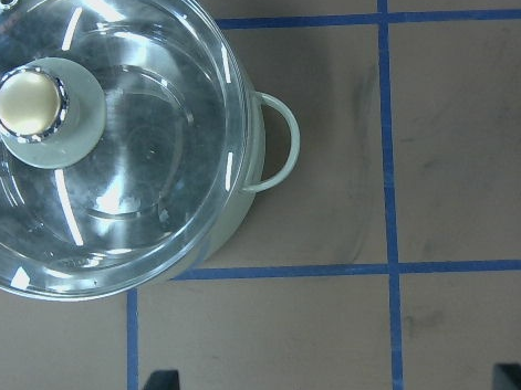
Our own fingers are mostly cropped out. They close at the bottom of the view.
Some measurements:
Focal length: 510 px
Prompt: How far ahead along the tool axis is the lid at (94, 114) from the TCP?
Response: 16.5 cm

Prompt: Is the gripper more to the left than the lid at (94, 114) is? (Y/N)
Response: N

